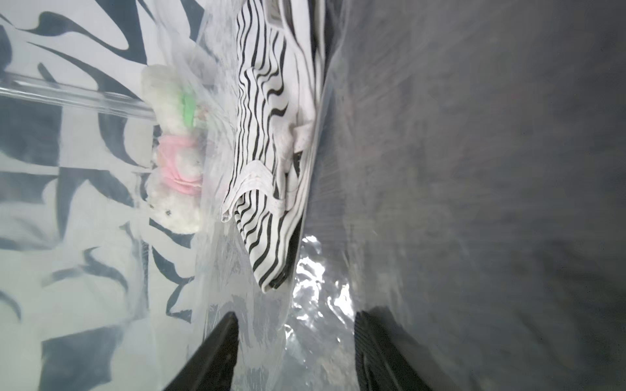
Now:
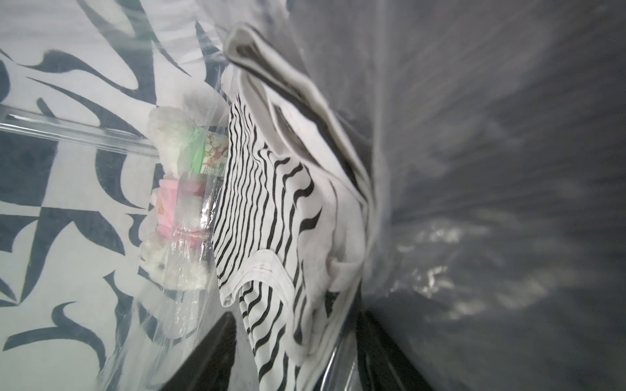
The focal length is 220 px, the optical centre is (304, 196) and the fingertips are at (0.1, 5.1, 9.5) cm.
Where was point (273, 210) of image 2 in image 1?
[255, 127]
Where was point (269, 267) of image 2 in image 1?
[255, 174]
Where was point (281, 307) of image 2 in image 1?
[265, 200]
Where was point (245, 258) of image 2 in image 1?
[237, 178]
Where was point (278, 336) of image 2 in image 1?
[262, 220]
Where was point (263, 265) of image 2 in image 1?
[251, 174]
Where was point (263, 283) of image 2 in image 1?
[252, 191]
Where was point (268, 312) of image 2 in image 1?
[256, 212]
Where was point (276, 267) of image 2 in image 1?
[260, 170]
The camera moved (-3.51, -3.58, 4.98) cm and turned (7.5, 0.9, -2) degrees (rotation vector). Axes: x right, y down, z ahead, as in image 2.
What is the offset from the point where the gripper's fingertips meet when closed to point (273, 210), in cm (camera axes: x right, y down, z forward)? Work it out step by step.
In image 1: (255, 127)
Lens distortion: small, but non-square pixels can throw off triangulation
Depth: about 15.2 cm
Right of the camera = (x - centre x) * depth / focal length = (273 - 304) * 15.2 / 220 = -2.1 cm
Down from the camera = (y - centre y) * depth / focal length = (210 - 196) * 15.2 / 220 = 1.0 cm
From the fingertips = (right, down, depth) - fingertips = (-2.1, 1.0, 15.2) - (0.1, 5.1, 9.5) = (-2.2, -4.1, 5.7) cm
Is that point where the fingertips would close? no
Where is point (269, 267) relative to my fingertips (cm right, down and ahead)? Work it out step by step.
In image 1: (255, 174)
Lens distortion: small, but non-square pixels can throw off triangulation
Depth: about 15.1 cm
Right of the camera: about -2.4 cm
Down from the camera: about 4.6 cm
From the fingertips = (right, down, depth) - fingertips = (-2.4, 4.6, 15.1) - (0.1, 5.1, 9.5) = (-2.5, -0.5, 5.6) cm
Is that point where the fingertips would close? no
